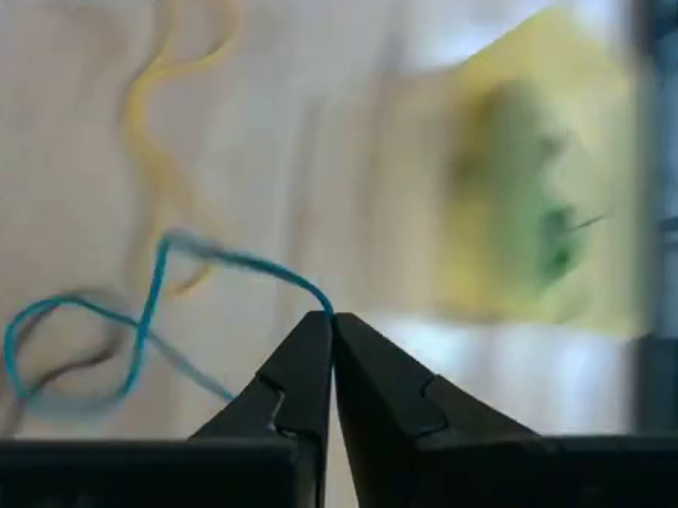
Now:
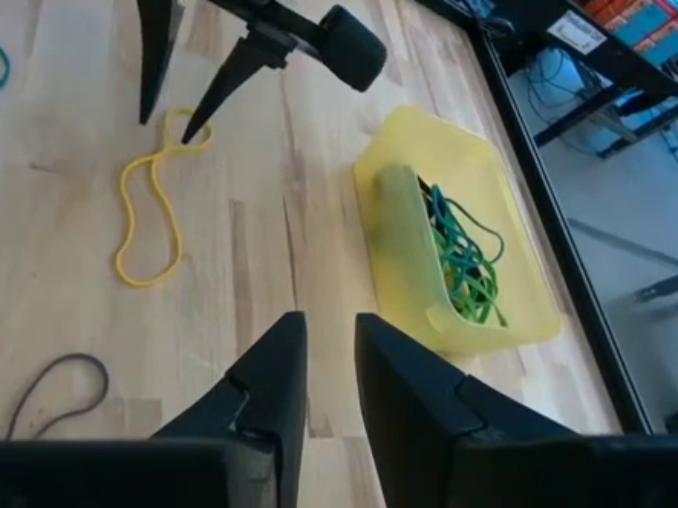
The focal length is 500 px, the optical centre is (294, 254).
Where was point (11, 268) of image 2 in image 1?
[7, 165]
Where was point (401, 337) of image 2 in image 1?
on the gripper
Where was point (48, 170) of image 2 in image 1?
[67, 16]
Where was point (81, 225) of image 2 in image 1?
[108, 110]
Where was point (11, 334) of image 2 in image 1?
[3, 260]
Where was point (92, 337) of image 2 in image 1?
[108, 271]
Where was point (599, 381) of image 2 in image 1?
[631, 357]
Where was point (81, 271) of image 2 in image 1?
[102, 178]
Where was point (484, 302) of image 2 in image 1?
[559, 269]
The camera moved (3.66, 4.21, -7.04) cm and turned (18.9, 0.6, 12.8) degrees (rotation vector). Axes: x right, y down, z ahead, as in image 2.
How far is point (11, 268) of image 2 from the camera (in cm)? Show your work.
Match in image 1: (7, 165)
Lens distortion: small
Corrected for the turn = (7, 165) rotated by (-18.9, -0.6, -12.8) degrees = (1, 398)
Disparity in y = 398 − 268 = 130 px
Pixels from centre = 398 − 254 = 144 px
Depth = (focal length × move down − pixels from centre × move ahead) / disparity = (500 × 4.21 − 144 × (-7.04)) / 130 = (2105 − (-1013.76)) / 130 = 3118.76 / 130 = 24.0 cm
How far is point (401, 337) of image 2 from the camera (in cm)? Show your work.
Match in image 1: it moves with the camera, so can't triangulate
Depth by eye ≈ 9.2 cm
